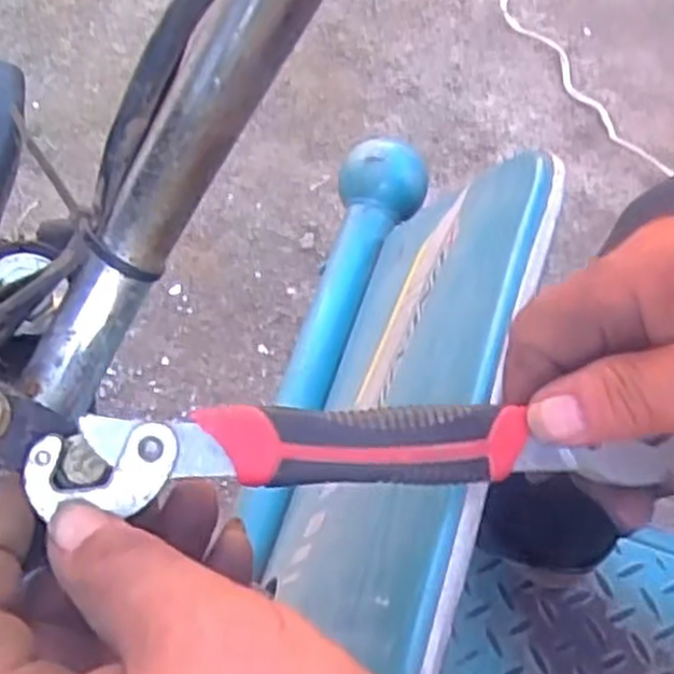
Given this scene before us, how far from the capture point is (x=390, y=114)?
3.906 feet

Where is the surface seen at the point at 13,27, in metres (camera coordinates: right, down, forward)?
(-0.512, -0.490, 1.273)

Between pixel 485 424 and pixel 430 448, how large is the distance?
1.9 cm

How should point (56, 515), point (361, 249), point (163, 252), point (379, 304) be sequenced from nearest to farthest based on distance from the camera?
point (56, 515) → point (163, 252) → point (379, 304) → point (361, 249)

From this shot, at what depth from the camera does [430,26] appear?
1.259 meters

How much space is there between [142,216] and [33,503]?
8.4 centimetres

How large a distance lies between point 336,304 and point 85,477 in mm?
295

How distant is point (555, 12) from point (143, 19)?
2.031 feet

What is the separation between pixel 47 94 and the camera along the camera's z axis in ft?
4.033

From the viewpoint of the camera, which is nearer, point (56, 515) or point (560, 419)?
point (56, 515)

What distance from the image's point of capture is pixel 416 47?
1.243 meters

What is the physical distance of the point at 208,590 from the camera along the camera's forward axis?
0.188 metres

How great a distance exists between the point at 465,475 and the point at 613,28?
115.1 cm

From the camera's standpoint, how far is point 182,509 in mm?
246

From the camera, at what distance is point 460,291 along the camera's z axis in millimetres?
334

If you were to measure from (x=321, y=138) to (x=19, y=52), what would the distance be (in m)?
0.512

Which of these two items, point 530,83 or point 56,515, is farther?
point 530,83

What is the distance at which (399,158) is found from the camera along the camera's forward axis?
532 millimetres

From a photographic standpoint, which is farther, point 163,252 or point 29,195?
point 29,195

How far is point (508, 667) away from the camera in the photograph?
77.0 cm

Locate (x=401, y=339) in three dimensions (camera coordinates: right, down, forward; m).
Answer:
(0.029, 0.001, 0.383)

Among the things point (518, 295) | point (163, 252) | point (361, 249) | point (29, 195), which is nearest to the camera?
point (163, 252)

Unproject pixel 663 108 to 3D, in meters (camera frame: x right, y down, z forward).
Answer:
(0.465, -0.327, 1.204)
